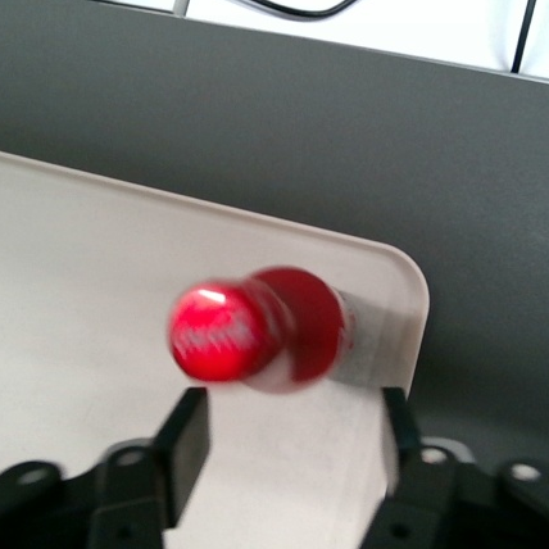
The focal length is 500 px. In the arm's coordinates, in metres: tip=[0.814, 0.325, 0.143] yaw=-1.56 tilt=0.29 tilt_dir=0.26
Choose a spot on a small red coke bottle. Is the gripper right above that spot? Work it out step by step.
Small red coke bottle: at (255, 331)
Spot straight below the gripper: (302, 392)
Offset right in the image ≈ -0.006 m
Offset up in the image ≈ 0.025 m
Image right, in the arm's axes = (cos(yaw), sin(yaw)) = (cos(-1.56), sin(-1.56)) = (0.011, -1.000)
Image up, in the arm's axes = (-sin(yaw), cos(yaw)) = (1.000, 0.011)
Move = offset right · image right + offset up · image up = -0.006 · (0.011, -1.000) + 0.025 · (1.000, 0.011) = (0.025, 0.006) m
Target = tip + move = (0.814, 0.325) + (0.025, 0.006) = (0.839, 0.331) m
Distance to move = √(0.025² + 0.006²) = 0.026 m
Lined up (within 0.02 m)? 0.026 ≥ 0.02, so no
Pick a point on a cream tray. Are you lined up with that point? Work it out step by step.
Cream tray: at (30, 291)
Spot straight below the gripper: (302, 392)
Offset right in the image ≈ -0.195 m
Offset up in the image ≈ 0.048 m
Image right, in the arm's axes = (cos(yaw), sin(yaw)) = (cos(-1.56), sin(-1.56)) = (0.011, -1.000)
Image up, in the arm's axes = (-sin(yaw), cos(yaw)) = (1.000, 0.011)
Move = offset right · image right + offset up · image up = -0.195 · (0.011, -1.000) + 0.048 · (1.000, 0.011) = (0.046, 0.196) m
Target = tip + move = (0.814, 0.325) + (0.046, 0.196) = (0.860, 0.521) m
Distance to move = √(0.046² + 0.196²) = 0.201 m
Lined up (within 0.02 m)? 0.201 ≥ 0.02, so no
